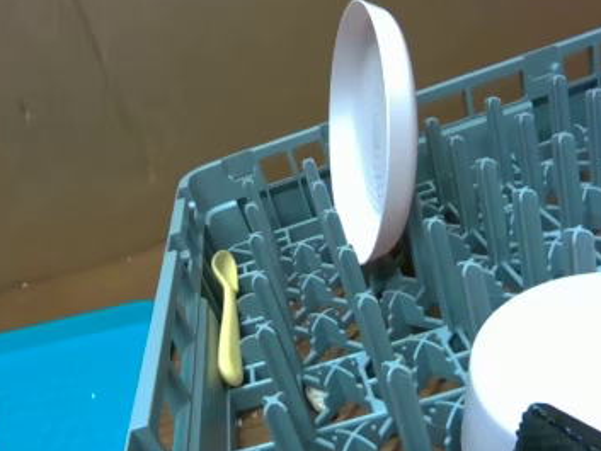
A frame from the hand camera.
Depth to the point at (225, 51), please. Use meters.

From the lens, the point at (225, 51) is about 0.552 m away.

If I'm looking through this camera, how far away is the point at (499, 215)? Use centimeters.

In this image, the depth of the point at (499, 215) is roughly 38.6 cm.

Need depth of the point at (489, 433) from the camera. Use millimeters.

Seen from the camera, the point at (489, 433) lies at a depth of 198 mm.

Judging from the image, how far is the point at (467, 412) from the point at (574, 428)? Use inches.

Straight-line distance, the point at (467, 412) to the point at (574, 428): 5.5 in.

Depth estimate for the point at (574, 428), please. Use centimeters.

In camera coordinates, the point at (574, 428) has a depth of 8.5 cm.

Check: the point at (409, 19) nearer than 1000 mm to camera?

Yes

